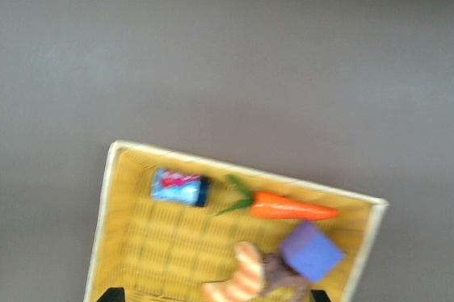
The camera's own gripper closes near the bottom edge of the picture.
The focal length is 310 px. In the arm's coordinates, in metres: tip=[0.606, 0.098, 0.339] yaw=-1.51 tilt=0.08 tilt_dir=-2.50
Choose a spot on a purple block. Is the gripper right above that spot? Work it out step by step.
Purple block: pixel (312, 253)
Where the gripper would land: (222, 183)
Gap right in the image: about 0.128 m
Gap up in the image: about -0.098 m
Image right, in the arm's axes = (cos(yaw), sin(yaw)) = (cos(-1.51), sin(-1.51)) = (0.061, -0.998)
Image up, in the arm's axes = (-sin(yaw), cos(yaw)) = (0.998, 0.061)
Move = gap right * image right + gap up * image up = 0.128 * (0.061, -0.998) + (-0.098) * (0.998, 0.061) = (-0.090, -0.134) m
New position = tip + move = (0.606, 0.098) + (-0.090, -0.134) = (0.516, -0.036) m
Length of the move = sqrt((-0.090)^2 + (-0.134)^2) = 0.161 m
Lined up (within 0.02 m)? 0.161 >= 0.02, so no
